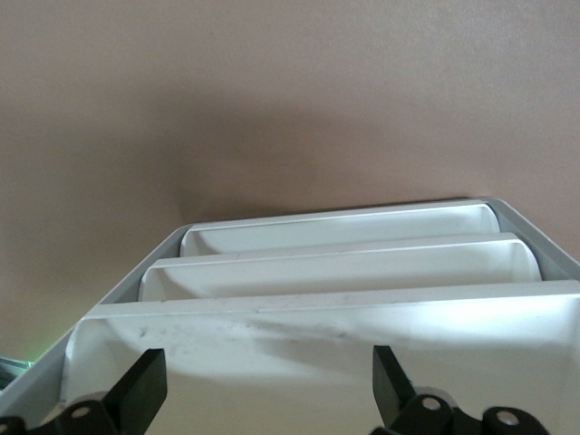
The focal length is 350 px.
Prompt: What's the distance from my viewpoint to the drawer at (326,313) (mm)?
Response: 164 millimeters.

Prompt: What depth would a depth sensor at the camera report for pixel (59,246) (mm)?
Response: 367 millimeters.

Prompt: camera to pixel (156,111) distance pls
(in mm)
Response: 292 millimeters.

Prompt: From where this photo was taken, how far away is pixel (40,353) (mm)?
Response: 444 millimeters.

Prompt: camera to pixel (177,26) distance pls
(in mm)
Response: 263 millimeters.

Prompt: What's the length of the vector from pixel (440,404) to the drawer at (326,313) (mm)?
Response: 68 millimeters.

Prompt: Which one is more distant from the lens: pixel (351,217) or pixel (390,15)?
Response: Pixel (351,217).

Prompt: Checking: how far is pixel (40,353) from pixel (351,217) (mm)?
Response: 436 millimeters.

